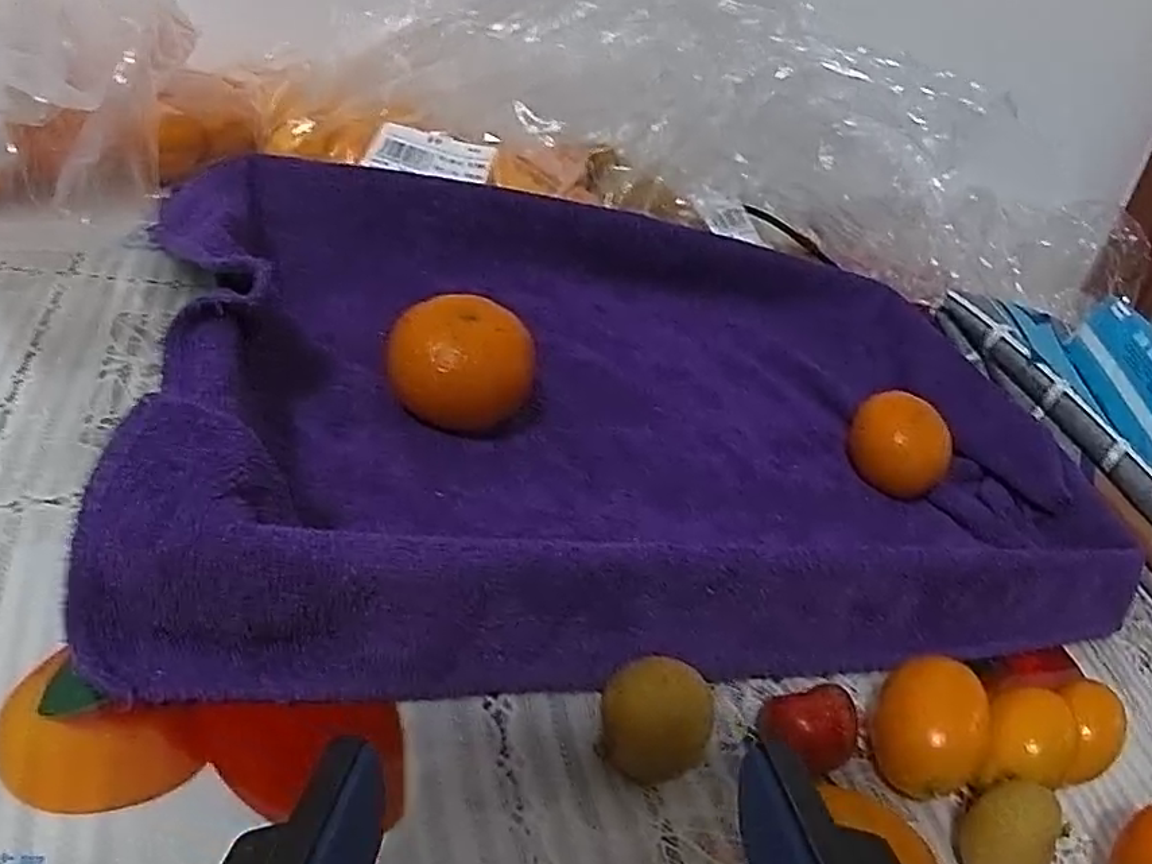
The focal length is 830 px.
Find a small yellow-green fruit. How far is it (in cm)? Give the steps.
Pixel: (654, 713)
Endpoints: (655, 784), (658, 657)
Size in pixels = √((658 - 655)² + (784 - 657)²) = 127 px
Actual size ≈ 2.7 cm
Distance from the camera = focal length × actual size / size in pixels = 830 × 2.7 / 127 = 17.6 cm
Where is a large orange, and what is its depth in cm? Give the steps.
Pixel: (458, 353)
Endpoints: (386, 364), (534, 364)
Size in pixels = 534 - 386 = 148 px
Actual size ≈ 4.1 cm
Distance from the camera = focal length × actual size / size in pixels = 830 × 4.1 / 148 = 23.0 cm
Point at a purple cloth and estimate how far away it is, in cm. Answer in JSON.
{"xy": [272, 537], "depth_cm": 13.6}
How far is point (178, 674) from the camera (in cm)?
14.1
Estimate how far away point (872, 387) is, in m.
0.37
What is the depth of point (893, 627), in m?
0.21
